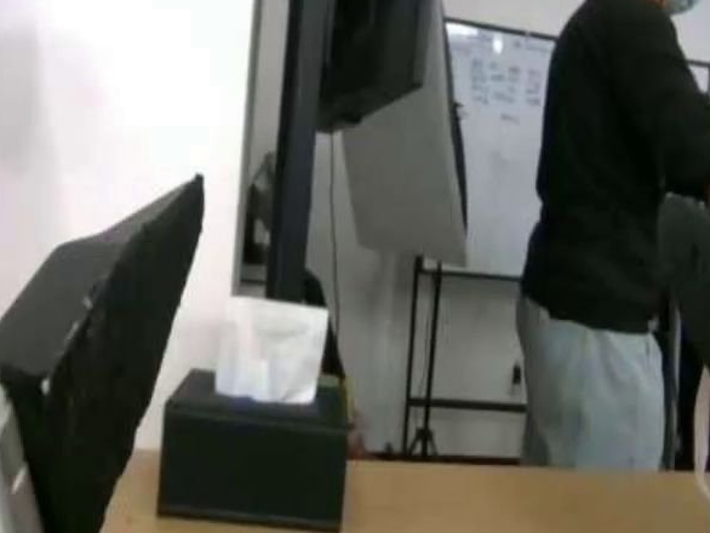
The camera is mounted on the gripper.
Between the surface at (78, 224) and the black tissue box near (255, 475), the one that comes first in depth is the black tissue box near (255, 475).
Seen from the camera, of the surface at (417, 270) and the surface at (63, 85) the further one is the surface at (417, 270).
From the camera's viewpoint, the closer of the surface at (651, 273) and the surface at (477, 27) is the surface at (651, 273).
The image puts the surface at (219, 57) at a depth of 77.4 cm.
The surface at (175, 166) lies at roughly 77.7 cm from the camera.
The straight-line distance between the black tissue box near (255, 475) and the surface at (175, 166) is 32.4 cm.
